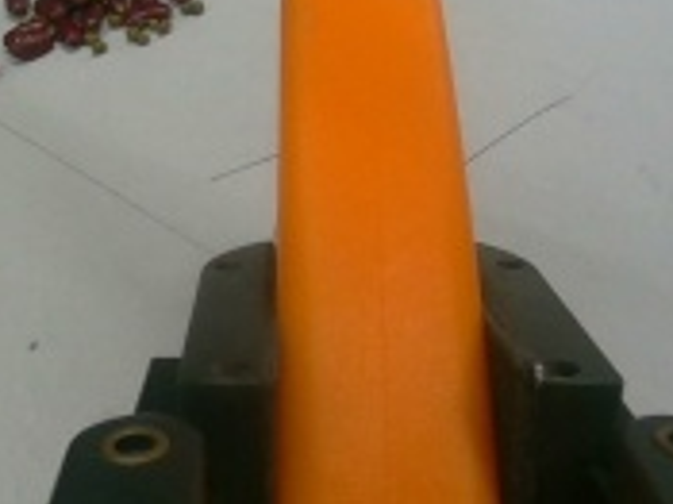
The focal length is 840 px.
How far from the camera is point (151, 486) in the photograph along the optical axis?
2.53 inches

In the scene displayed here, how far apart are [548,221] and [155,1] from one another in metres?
0.15

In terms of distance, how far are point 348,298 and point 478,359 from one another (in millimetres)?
15

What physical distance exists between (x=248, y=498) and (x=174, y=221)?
156 mm

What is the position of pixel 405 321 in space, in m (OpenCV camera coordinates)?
(0.007, 0.007, 0.088)

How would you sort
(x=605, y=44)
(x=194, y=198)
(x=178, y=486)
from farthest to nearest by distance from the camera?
1. (x=605, y=44)
2. (x=194, y=198)
3. (x=178, y=486)

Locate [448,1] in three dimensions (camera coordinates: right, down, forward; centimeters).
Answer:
(3.6, -8.1, 27.5)

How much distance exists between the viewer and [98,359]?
201 mm

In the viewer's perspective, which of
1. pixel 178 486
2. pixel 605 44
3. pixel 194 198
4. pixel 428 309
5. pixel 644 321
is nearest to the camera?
pixel 178 486

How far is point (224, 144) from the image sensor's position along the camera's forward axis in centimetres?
24.2

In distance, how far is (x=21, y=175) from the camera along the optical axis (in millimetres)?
241

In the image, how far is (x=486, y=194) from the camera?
0.22 meters

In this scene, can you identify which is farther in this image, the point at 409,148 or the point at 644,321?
the point at 644,321

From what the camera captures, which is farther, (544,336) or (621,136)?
(621,136)

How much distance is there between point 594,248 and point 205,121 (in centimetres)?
11.6

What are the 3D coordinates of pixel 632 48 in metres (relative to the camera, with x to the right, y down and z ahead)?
(0.088, -0.061, 0.256)

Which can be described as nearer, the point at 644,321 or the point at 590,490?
the point at 590,490

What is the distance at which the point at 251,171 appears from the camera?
0.771 feet

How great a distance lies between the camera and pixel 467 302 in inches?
3.56

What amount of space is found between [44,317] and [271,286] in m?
0.13

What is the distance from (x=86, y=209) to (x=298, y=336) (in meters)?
0.16

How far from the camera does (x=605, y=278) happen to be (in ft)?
0.68

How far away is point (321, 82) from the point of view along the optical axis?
111 mm
